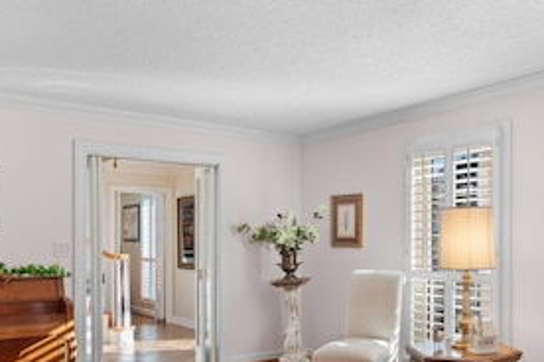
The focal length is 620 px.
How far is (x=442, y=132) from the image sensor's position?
15.9ft

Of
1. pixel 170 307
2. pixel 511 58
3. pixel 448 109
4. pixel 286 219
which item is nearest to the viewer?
pixel 511 58

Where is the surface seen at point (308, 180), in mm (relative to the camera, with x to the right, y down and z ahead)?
(399, 3, 6475)

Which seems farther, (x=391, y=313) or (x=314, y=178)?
(x=314, y=178)

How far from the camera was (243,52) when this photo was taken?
387 cm

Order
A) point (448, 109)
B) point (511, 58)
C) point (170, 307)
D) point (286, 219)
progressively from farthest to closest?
point (170, 307)
point (286, 219)
point (448, 109)
point (511, 58)

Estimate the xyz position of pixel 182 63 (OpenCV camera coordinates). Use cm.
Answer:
(-54, -72, 415)

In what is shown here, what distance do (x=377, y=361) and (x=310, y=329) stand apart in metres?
2.26

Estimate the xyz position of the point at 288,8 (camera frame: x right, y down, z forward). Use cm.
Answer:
(10, -83, 316)

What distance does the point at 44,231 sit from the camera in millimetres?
5116

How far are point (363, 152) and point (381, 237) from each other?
2.70ft

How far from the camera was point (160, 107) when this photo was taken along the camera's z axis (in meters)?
5.37

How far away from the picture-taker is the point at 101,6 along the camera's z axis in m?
3.23

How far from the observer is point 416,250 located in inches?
197

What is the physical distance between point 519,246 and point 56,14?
3.15 meters

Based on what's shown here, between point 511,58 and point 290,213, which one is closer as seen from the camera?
point 511,58

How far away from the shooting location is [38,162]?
5.16 m

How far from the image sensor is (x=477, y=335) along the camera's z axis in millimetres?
3700

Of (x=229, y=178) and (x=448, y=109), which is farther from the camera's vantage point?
(x=229, y=178)

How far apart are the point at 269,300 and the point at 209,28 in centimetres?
350

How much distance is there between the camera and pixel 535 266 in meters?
4.03

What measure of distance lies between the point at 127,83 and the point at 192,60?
0.79 metres

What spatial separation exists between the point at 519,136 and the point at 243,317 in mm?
3240
